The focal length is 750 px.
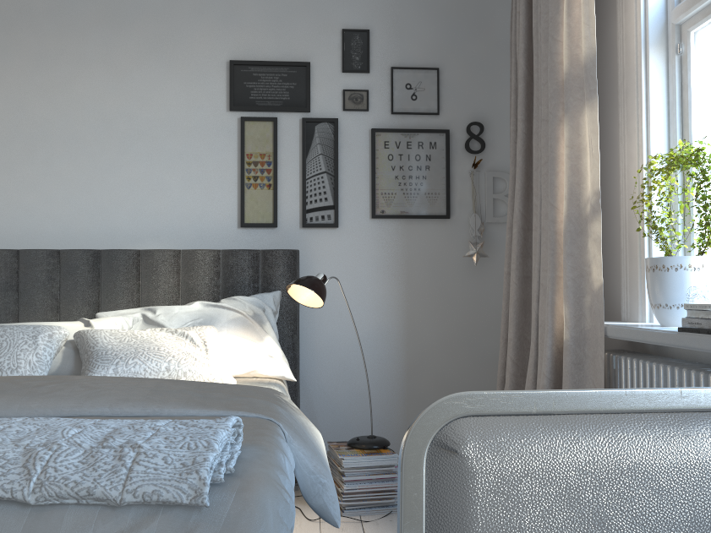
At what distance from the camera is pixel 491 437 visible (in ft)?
1.46

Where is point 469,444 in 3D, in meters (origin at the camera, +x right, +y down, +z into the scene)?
(0.07, 0.11, 0.44)

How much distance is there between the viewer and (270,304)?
3.16m

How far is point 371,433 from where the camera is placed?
3.11m

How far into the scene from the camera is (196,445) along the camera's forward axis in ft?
4.38

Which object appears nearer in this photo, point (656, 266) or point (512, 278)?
point (656, 266)

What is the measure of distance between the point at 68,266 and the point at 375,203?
136cm

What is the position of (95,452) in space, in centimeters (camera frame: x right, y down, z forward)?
(-45, 32, 130)

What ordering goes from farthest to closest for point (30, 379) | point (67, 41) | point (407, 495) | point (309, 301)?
point (67, 41), point (309, 301), point (30, 379), point (407, 495)

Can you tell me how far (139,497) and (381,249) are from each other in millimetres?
2336

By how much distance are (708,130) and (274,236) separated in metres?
1.85

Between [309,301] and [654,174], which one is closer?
[654,174]

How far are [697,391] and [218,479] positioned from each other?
974mm

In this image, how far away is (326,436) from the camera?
3403mm

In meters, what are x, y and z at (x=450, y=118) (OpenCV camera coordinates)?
(0.44, -0.69, 3.50)

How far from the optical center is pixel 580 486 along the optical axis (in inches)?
17.3

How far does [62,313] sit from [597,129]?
2254mm

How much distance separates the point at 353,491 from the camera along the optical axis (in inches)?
113

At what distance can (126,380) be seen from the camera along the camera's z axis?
2.19 metres

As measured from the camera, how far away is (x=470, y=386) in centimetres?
346

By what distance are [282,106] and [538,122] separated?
3.85 ft

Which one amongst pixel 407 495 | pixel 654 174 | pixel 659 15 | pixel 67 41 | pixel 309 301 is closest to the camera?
pixel 407 495

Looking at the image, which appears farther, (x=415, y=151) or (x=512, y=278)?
(x=415, y=151)
